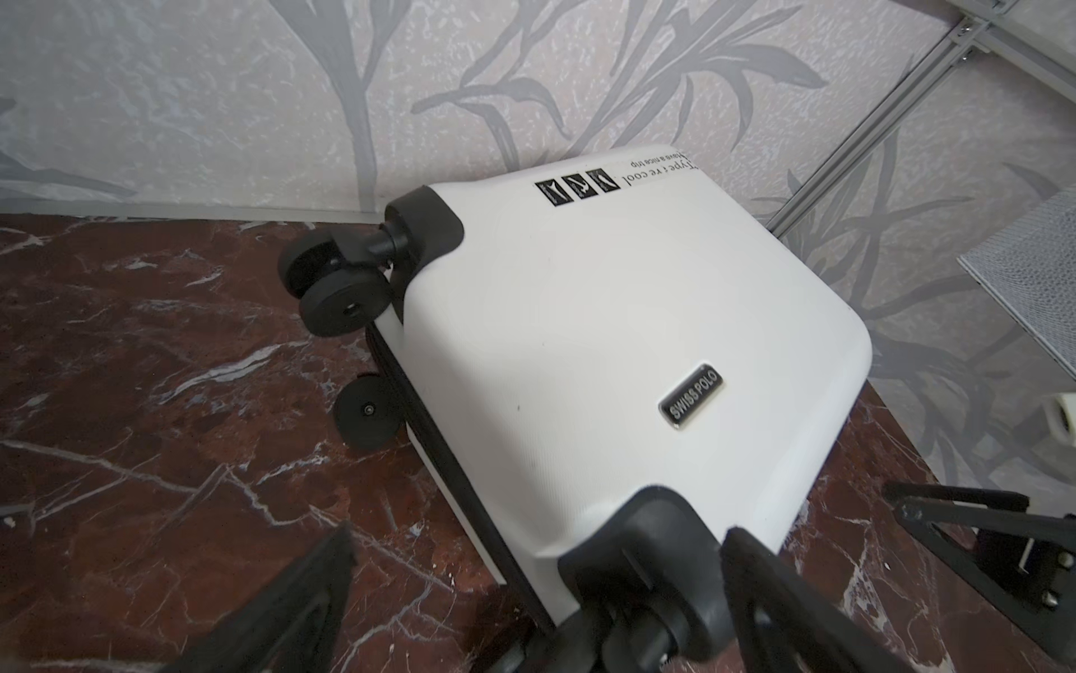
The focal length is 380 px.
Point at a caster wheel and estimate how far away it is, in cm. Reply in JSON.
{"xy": [367, 414], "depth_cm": 33.9}
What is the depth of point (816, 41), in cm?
51.7
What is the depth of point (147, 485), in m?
0.302
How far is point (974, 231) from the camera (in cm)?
56.5
